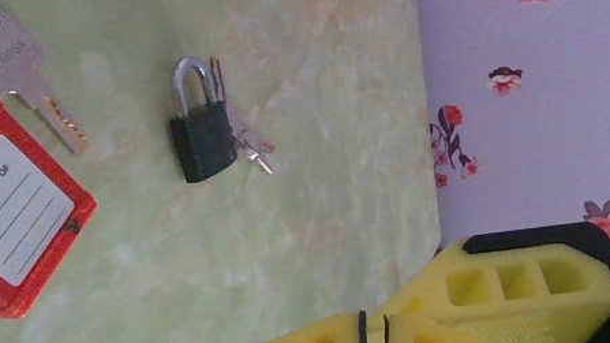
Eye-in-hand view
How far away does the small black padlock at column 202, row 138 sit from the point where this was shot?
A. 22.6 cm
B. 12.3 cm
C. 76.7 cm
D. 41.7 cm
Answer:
A.
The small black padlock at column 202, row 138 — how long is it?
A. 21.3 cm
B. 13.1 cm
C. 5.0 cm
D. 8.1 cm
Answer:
C.
